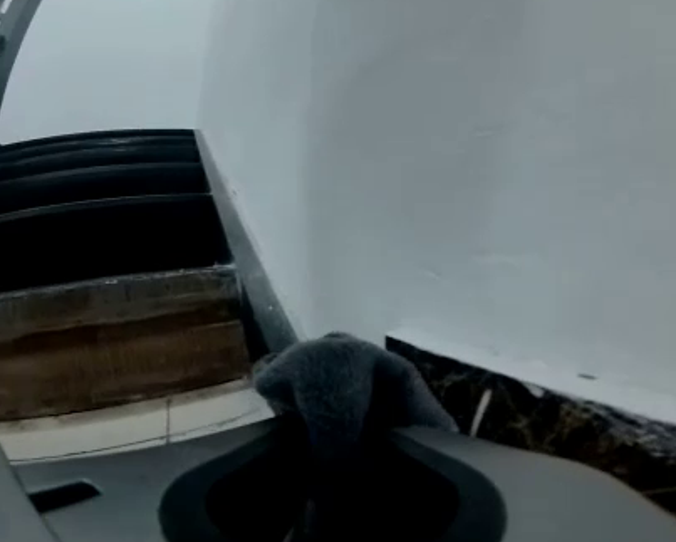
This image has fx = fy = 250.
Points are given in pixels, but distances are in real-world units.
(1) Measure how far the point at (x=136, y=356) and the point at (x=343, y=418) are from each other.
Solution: about 28.8 centimeters
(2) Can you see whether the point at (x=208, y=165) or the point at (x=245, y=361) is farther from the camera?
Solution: the point at (x=208, y=165)
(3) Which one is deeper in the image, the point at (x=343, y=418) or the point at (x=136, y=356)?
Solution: the point at (x=136, y=356)
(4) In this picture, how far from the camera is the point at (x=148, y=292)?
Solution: about 24.8 centimeters
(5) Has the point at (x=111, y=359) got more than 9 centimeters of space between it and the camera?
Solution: yep
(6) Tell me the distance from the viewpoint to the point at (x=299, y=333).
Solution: about 24.3 centimeters
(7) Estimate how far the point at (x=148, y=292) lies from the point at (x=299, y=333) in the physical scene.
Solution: about 18.4 centimeters
